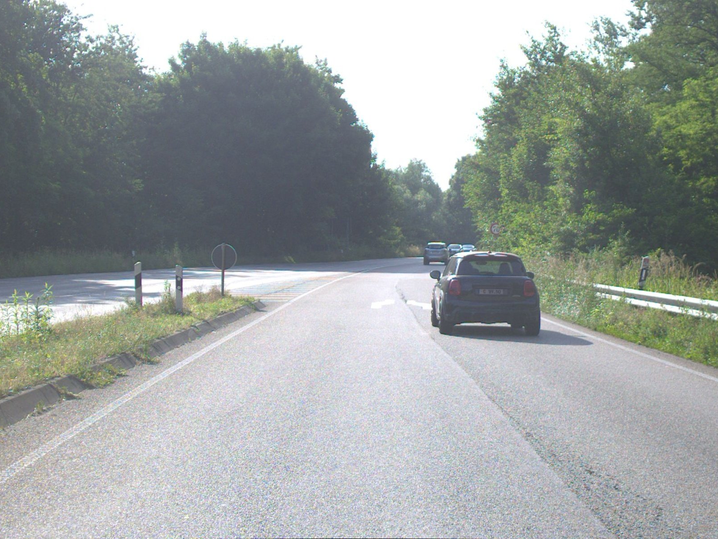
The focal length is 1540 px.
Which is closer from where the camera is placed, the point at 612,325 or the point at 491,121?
the point at 612,325

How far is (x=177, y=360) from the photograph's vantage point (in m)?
20.1

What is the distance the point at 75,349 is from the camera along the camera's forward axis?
58.4 ft

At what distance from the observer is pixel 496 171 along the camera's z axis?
7536 centimetres

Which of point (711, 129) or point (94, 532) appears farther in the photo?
point (711, 129)

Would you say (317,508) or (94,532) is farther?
(317,508)

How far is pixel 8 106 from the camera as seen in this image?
5869cm

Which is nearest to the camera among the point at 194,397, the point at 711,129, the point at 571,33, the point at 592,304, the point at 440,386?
the point at 194,397

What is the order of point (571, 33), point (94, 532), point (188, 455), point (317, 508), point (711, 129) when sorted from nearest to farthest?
point (94, 532) < point (317, 508) < point (188, 455) < point (711, 129) < point (571, 33)

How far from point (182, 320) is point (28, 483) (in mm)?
16853

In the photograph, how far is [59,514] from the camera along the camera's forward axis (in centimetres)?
876

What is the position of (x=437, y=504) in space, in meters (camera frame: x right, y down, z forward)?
(0.48, 1.42, 9.35)

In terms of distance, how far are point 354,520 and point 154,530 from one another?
1157 mm

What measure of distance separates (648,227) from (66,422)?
38270 mm

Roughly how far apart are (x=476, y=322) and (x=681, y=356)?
390 centimetres

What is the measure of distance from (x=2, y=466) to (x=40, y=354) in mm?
6691

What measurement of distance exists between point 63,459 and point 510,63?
67.2 m

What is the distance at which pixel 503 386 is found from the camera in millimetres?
17380

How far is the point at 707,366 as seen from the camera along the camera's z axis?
20894 millimetres

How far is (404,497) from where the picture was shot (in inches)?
382

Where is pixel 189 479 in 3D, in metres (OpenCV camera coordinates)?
(-1.13, 1.38, 10.22)

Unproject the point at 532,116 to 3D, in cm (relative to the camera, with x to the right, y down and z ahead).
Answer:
(826, -726, 7328)

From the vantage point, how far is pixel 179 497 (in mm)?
9431
